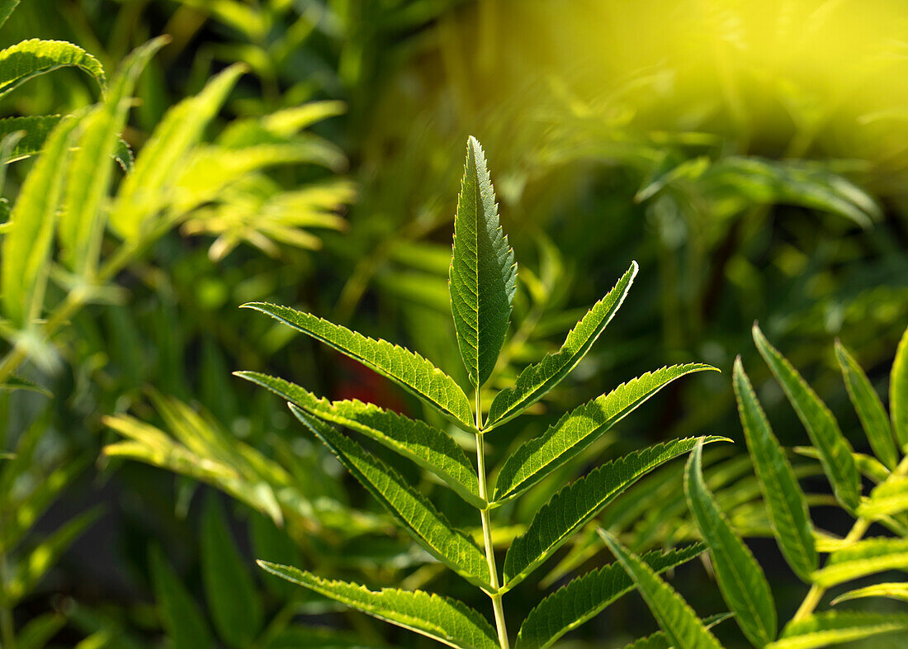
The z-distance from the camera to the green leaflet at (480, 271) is 31.5 cm.
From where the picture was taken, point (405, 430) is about 33.4 cm away.
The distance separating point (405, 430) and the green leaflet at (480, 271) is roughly 5.0 cm.
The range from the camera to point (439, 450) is 33.9 cm.
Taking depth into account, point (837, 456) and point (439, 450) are 12.2 cm apart.
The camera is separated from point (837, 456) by 37.1 cm.
